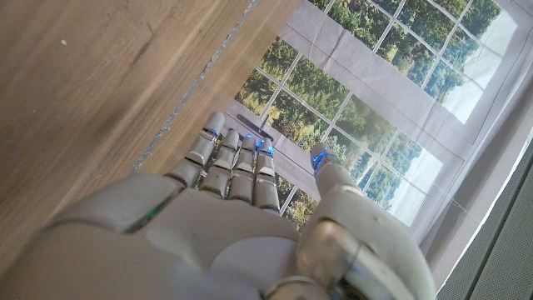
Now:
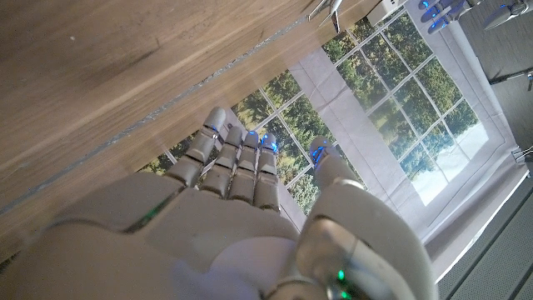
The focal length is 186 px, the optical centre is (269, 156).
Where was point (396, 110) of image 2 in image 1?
[405, 34]
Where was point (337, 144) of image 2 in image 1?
[352, 94]
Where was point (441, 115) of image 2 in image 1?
[457, 20]
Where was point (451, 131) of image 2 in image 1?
[472, 33]
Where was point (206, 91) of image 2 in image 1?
[209, 82]
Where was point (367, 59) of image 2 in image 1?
out of view
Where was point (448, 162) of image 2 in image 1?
[477, 68]
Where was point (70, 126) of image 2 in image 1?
[95, 157]
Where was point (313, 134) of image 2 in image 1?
[324, 93]
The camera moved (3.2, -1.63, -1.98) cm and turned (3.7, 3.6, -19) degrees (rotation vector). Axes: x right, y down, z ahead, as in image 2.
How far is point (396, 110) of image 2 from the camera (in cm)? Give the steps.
Same point in image 1: (405, 34)
Lens distortion: small, but non-square pixels can throw off triangulation
Depth by eye ≈ 67.3 cm
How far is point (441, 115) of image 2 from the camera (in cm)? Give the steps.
Same point in image 1: (457, 20)
Lens distortion: small, but non-square pixels can throw off triangulation
Depth by eye ≈ 70.5 cm
